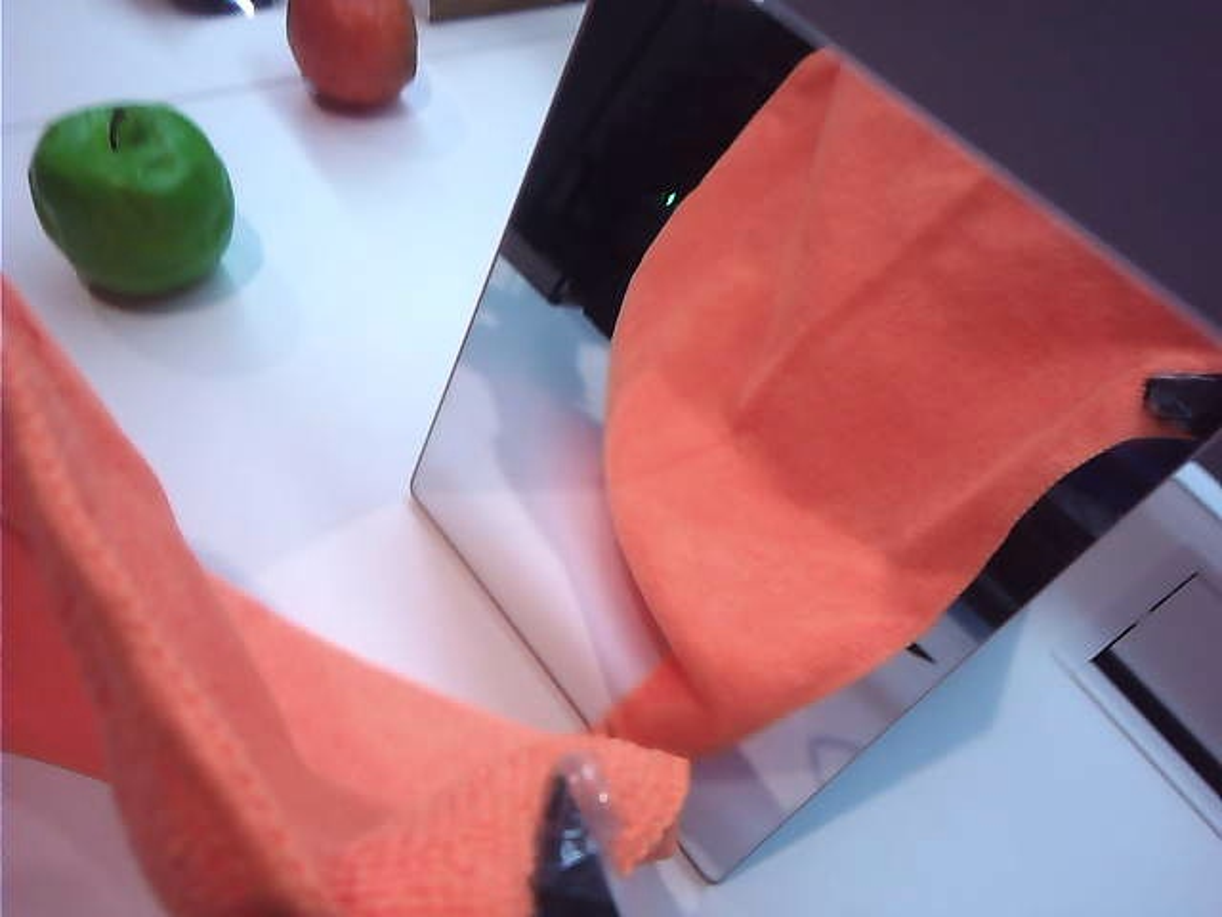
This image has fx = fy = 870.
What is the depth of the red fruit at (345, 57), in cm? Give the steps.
Physical size ≈ 6.8 cm
Endpoints: (294, 57), (417, 57)
Size in pixels = 417 - 294 = 123 px
Depth = focal length · physical size / size in pixels = 870 · 6.8 / 123 = 48.1 cm
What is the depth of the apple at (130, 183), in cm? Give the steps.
Physical size ≈ 8.4 cm
Endpoints: (114, 103), (153, 298)
Size in pixels = √((153 - 114)² + (298 - 103)²) = 199 px
Depth = focal length · physical size / size in pixels = 870 · 8.4 / 199 = 36.7 cm
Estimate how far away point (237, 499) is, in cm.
35.8
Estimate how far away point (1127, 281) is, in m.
0.173
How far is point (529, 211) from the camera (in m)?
0.279
